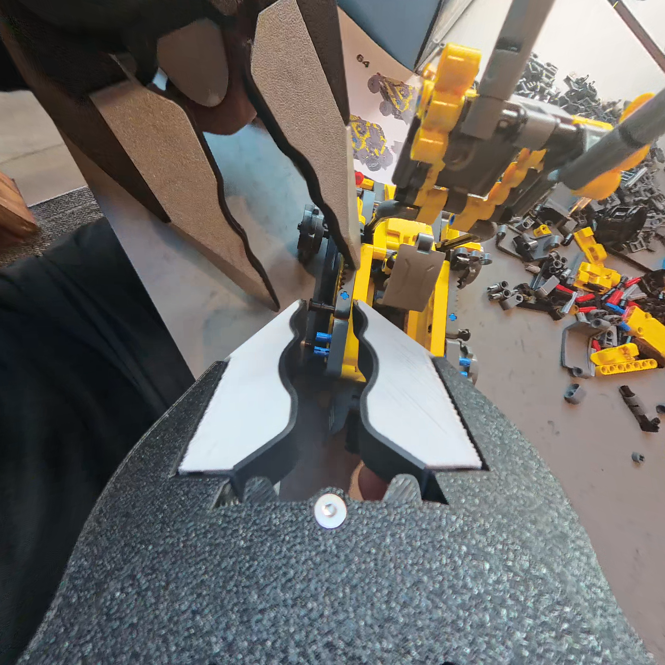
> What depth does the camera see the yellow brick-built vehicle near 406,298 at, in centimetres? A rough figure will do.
15 centimetres
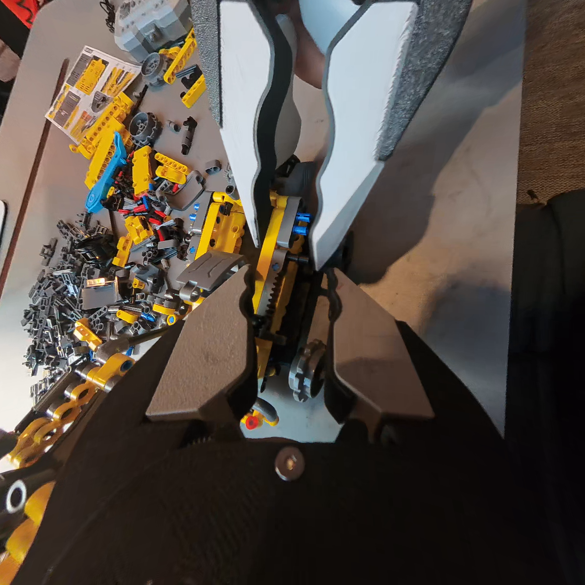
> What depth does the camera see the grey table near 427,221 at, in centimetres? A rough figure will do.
17 centimetres
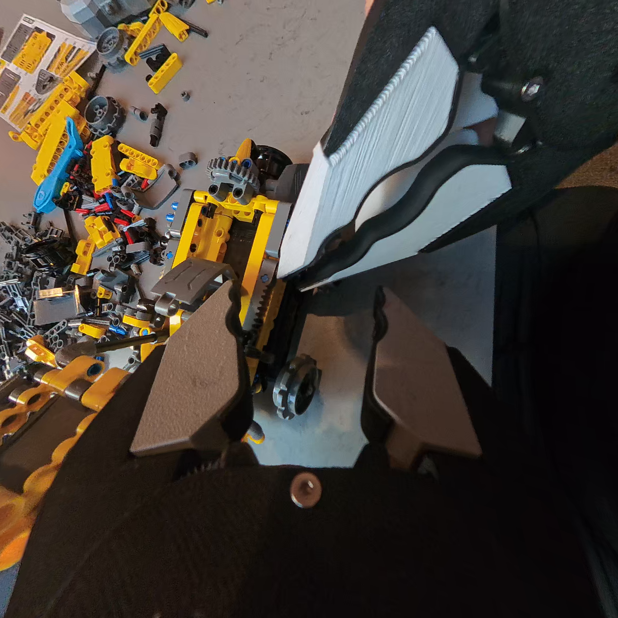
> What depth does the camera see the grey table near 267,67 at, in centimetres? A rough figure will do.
22 centimetres
